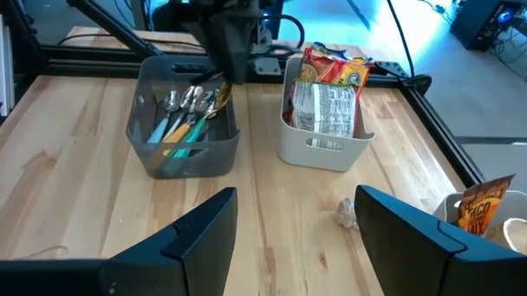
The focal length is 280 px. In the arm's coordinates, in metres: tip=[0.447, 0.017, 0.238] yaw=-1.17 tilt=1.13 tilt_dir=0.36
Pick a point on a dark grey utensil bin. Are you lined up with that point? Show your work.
Dark grey utensil bin: pixel (209, 161)
Where the gripper would land if lowered straight down: below the image
Error right in the image: about -0.082 m
Error up in the image: about 0.192 m
Image right, in the arm's axes = (cos(yaw), sin(yaw)) = (cos(-1.17), sin(-1.17)) = (0.390, -0.921)
Image up, in the arm's axes = (-sin(yaw), cos(yaw)) = (0.921, 0.390)
Move = error right * image right + error up * image up = -0.082 * (0.390, -0.921) + 0.192 * (0.921, 0.390) = (0.145, 0.150) m
Goal = tip + move = (0.447, 0.017) + (0.145, 0.150) = (0.592, 0.167) m
Length of the move = sqrt(0.145^2 + 0.150^2) = 0.209 m
Lined up (within 0.02 m)? 0.209 >= 0.02, so no
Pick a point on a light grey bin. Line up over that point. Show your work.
Light grey bin: pixel (297, 154)
Where the gripper would land if lowered straight down: below the image
Error right in the image: about 0.041 m
Error up in the image: about 0.230 m
Image right, in the arm's axes = (cos(yaw), sin(yaw)) = (cos(-1.17), sin(-1.17)) = (0.390, -0.921)
Image up, in the arm's axes = (-sin(yaw), cos(yaw)) = (0.921, 0.390)
Move = error right * image right + error up * image up = 0.041 * (0.390, -0.921) + 0.230 * (0.921, 0.390) = (0.228, 0.052) m
Goal = tip + move = (0.447, 0.017) + (0.228, 0.052) = (0.675, 0.069) m
Length of the move = sqrt(0.228^2 + 0.052^2) = 0.234 m
Lined up to begin with (within 0.02 m)? 0.234 >= 0.02, so no
